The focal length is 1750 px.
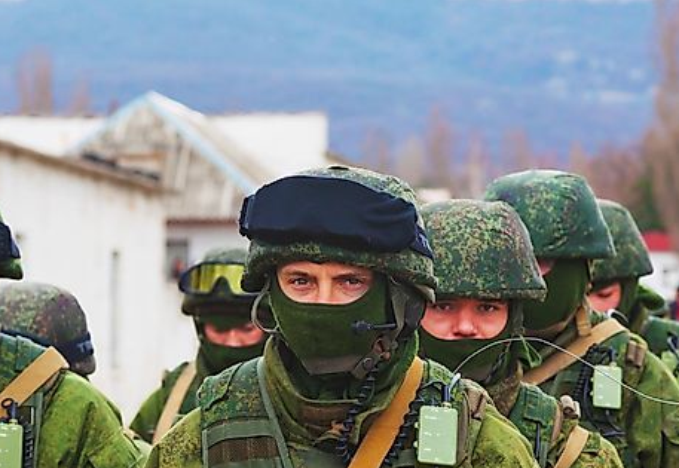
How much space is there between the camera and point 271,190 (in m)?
3.66

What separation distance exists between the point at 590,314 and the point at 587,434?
1412mm

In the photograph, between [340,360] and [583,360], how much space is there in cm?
197

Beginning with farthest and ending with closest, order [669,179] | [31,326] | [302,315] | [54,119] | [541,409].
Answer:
[669,179]
[54,119]
[31,326]
[541,409]
[302,315]

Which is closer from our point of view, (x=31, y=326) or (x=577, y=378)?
(x=577, y=378)

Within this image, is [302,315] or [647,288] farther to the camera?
[647,288]

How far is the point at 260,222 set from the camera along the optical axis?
142 inches

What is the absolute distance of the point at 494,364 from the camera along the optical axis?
15.9 ft

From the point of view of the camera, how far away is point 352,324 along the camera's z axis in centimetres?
359

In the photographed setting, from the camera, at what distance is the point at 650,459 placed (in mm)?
5577

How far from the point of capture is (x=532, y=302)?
5474 mm

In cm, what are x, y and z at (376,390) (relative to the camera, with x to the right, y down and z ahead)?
(8, 32, 364)

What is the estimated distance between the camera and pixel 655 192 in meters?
67.4

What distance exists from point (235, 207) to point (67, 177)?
63.3ft

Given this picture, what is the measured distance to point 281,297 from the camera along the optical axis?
3.63 metres

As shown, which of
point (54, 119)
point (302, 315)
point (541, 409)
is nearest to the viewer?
point (302, 315)

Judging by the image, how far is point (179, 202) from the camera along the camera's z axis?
144ft

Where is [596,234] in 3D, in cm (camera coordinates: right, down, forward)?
(87, 0, 597)

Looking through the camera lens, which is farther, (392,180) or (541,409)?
(541,409)

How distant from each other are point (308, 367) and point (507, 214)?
1741 millimetres

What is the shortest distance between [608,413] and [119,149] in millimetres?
40771

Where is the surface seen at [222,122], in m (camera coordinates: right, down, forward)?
(-3.28, -3.11, 49.04)

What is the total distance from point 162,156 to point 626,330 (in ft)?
130
